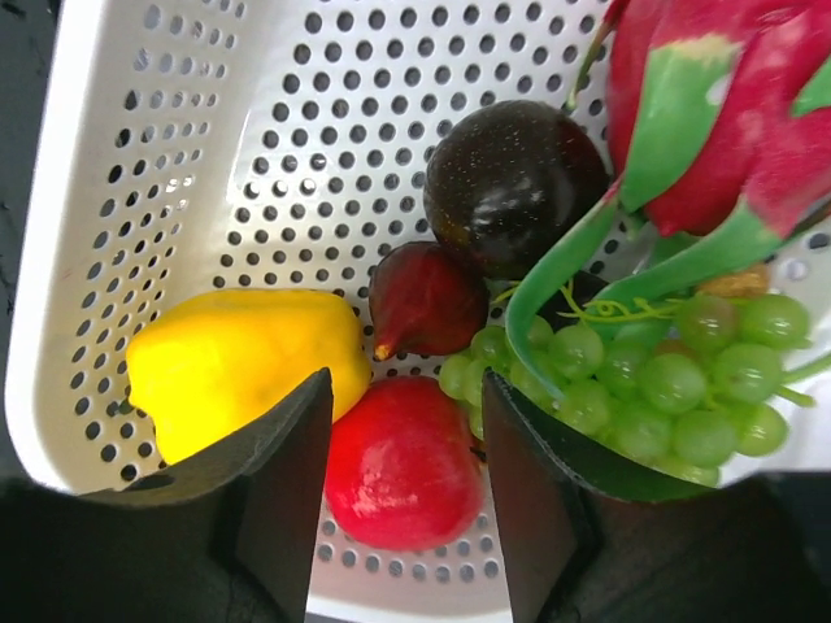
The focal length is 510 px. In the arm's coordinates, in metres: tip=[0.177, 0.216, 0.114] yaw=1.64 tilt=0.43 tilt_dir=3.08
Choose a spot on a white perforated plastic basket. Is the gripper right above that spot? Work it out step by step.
White perforated plastic basket: pixel (231, 143)
Spot straight below the gripper: (399, 310)
Gap right in the picture: about -0.067 m
Gap up in the picture: about 0.058 m
Picture right, in the arm's axes = (cos(yaw), sin(yaw)) = (cos(1.64), sin(1.64)) = (-0.069, 0.998)
Picture up, in the arm's axes = (-sin(yaw), cos(yaw)) = (-0.998, -0.069)
Move = gap right * picture right + gap up * picture up = -0.067 * (-0.069, 0.998) + 0.058 * (-0.998, -0.069) = (-0.053, -0.071) m
New position = tip + move = (0.177, 0.216) + (-0.053, -0.071) = (0.124, 0.145) m
Length of the move = sqrt((-0.053)^2 + (-0.071)^2) = 0.089 m
Lined up (within 0.02 m)? 0.089 >= 0.02, so no
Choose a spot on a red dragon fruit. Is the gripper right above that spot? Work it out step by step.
Red dragon fruit: pixel (719, 91)
Spot straight below the gripper: (399, 310)
Gap right in the picture: about 0.080 m
Gap up in the picture: about 0.079 m
Picture right, in the arm's axes = (cos(yaw), sin(yaw)) = (cos(1.64), sin(1.64)) = (-0.069, 0.998)
Picture up, in the arm's axes = (-sin(yaw), cos(yaw)) = (-0.998, -0.069)
Move = gap right * picture right + gap up * picture up = 0.080 * (-0.069, 0.998) + 0.079 * (-0.998, -0.069) = (-0.084, 0.074) m
New position = tip + move = (0.177, 0.216) + (-0.084, 0.074) = (0.093, 0.290) m
Length of the move = sqrt((-0.084)^2 + 0.074^2) = 0.112 m
Lined up (within 0.02 m)? 0.112 >= 0.02, so no
